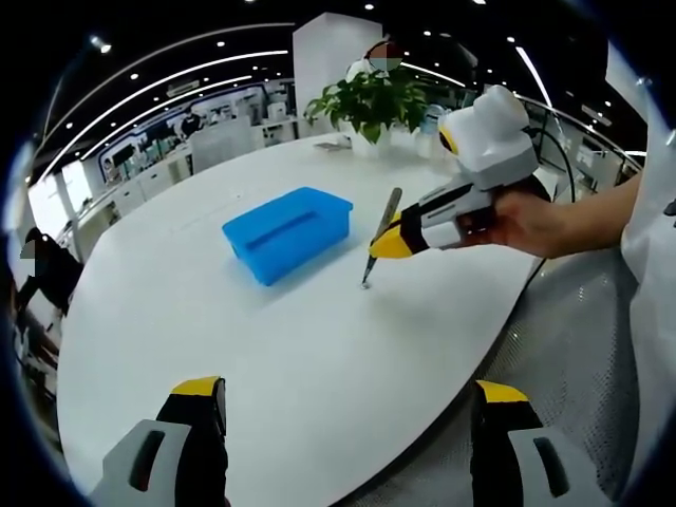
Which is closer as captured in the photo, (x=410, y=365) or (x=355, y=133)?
(x=410, y=365)

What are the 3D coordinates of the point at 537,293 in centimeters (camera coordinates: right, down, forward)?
(28.2, 2.9, 25.0)

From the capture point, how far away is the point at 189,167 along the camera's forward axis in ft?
8.207

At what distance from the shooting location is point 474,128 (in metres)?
0.116

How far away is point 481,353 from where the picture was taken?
0.199m

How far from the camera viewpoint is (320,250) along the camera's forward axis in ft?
1.041

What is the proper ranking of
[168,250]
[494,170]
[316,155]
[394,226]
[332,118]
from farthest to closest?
1. [316,155]
2. [332,118]
3. [168,250]
4. [394,226]
5. [494,170]

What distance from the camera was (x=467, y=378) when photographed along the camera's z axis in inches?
7.15

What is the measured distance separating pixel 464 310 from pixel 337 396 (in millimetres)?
174

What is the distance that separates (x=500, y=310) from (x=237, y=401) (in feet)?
1.043

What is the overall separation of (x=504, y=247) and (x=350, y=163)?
1.659 ft

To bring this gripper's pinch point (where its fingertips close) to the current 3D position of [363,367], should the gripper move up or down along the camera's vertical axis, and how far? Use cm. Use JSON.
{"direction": "down", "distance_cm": 3.0}

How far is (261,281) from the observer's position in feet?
0.891

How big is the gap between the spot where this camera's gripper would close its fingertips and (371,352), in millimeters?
99

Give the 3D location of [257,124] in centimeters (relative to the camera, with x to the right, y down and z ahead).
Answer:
(-134.0, -215.6, 247.1)

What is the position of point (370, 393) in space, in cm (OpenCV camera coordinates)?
(1.8, 10.8, 18.1)

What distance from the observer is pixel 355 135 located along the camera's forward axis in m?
0.665

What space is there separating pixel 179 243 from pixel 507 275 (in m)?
0.611

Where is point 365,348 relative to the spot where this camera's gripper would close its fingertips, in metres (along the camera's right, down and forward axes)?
(0.012, 0.015, 0.099)

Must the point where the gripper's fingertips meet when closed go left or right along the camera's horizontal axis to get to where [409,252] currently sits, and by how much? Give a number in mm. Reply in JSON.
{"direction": "right", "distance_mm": 51}

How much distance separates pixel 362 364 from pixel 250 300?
15.9 cm

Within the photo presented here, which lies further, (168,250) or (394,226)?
(168,250)

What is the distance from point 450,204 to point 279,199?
276mm

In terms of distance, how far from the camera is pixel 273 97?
12.573 ft

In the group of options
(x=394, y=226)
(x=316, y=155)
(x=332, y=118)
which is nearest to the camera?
(x=394, y=226)

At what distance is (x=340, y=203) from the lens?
1.085ft

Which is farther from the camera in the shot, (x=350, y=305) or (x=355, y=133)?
(x=355, y=133)
